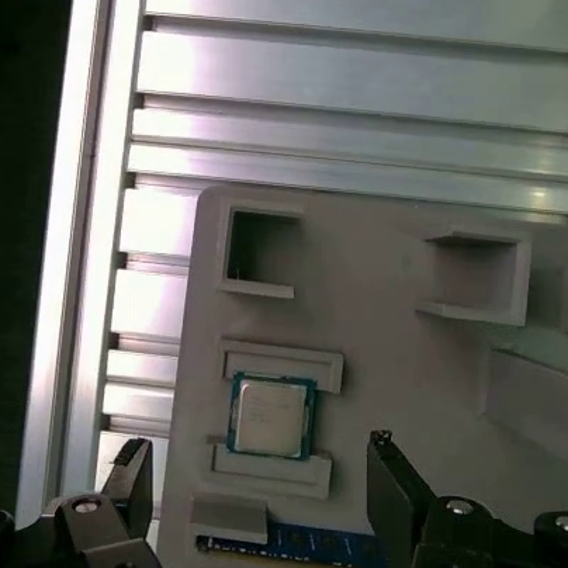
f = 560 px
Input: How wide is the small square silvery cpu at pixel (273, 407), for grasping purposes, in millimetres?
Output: 37 mm.
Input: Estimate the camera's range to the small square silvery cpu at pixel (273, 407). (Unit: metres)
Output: 0.248 m.
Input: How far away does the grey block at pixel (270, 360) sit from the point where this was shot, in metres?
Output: 0.254 m.
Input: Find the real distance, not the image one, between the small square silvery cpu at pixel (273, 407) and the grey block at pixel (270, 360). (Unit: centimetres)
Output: 2.0 cm.
